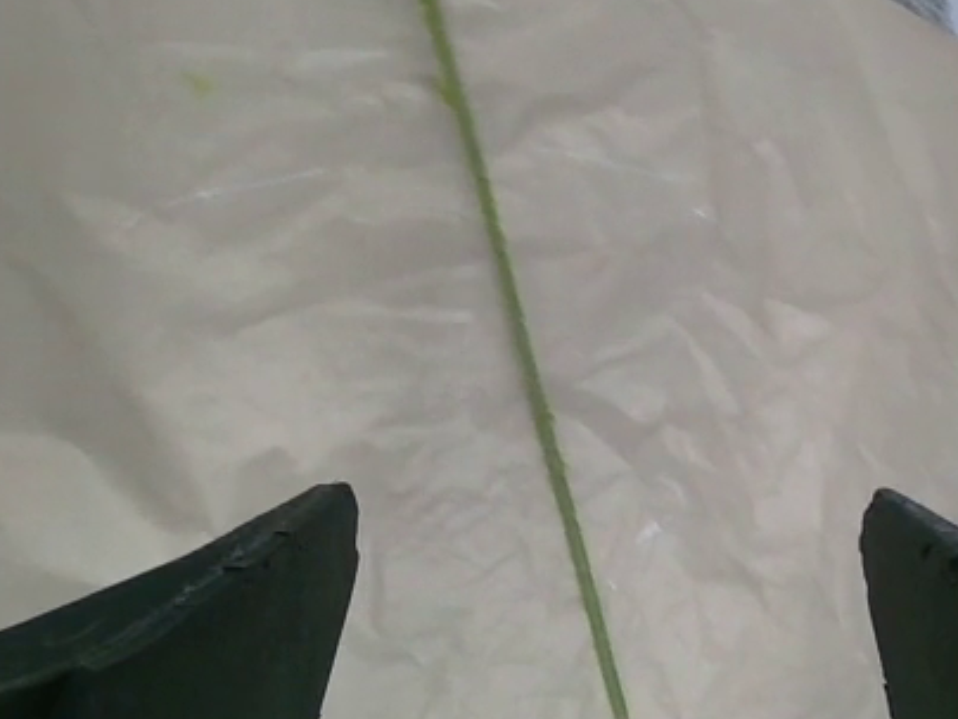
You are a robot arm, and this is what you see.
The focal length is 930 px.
Sweeping sideways from the photo's centre, which direction gets you to the edge without ever passing the paper seen at (171,271), left or right? Format: JSON
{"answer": "right"}
To set a cup down right next to the paper seen at (171,271), which side of the image should it go on, left or right? Format: JSON
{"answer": "left"}
